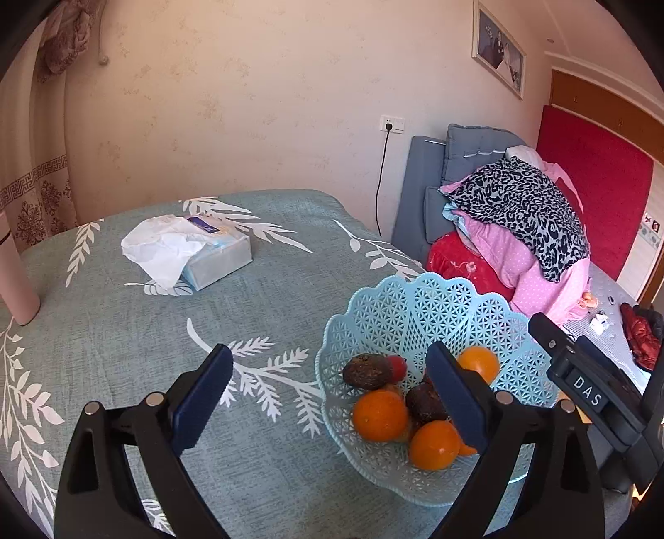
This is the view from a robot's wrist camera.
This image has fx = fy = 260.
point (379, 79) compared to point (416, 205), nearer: point (379, 79)
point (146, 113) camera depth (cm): 61.9
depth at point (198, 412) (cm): 7.1
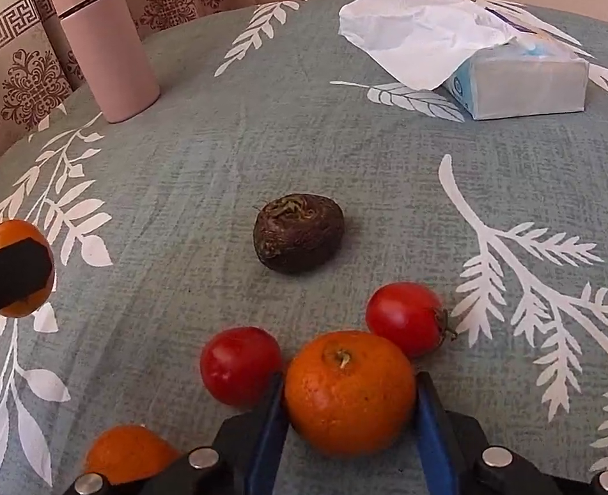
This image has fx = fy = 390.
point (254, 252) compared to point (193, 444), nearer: point (193, 444)
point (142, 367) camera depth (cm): 15.6
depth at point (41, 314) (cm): 19.3
